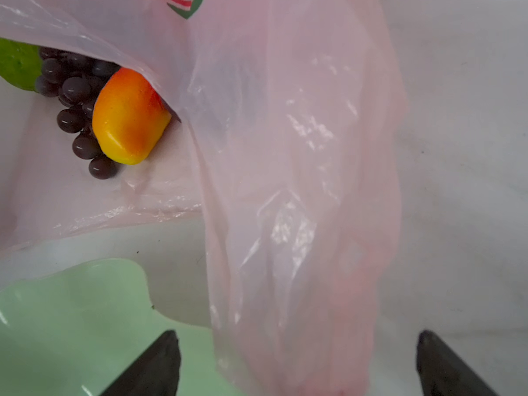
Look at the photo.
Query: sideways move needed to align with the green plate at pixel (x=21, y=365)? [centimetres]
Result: left 15.3
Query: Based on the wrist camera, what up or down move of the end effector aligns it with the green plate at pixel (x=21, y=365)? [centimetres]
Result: down 7.6
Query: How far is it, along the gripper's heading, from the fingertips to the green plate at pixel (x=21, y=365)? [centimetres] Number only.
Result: 4.4
